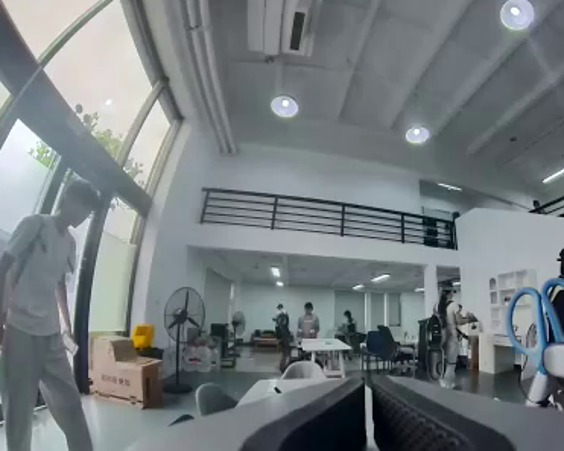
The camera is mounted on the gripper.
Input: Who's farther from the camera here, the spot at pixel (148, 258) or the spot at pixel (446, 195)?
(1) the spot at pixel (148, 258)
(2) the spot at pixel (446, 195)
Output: 2
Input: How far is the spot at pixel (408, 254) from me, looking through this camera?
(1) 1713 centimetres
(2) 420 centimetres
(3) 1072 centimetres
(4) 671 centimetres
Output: 2
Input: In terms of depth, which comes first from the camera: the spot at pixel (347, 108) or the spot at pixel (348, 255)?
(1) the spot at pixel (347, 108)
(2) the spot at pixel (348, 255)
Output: 2
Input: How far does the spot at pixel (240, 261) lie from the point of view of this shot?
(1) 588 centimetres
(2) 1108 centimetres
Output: 1
